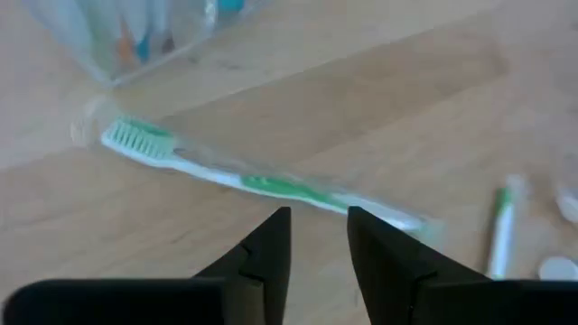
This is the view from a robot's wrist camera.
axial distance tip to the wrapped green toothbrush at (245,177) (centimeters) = 4.2
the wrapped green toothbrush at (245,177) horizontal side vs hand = left
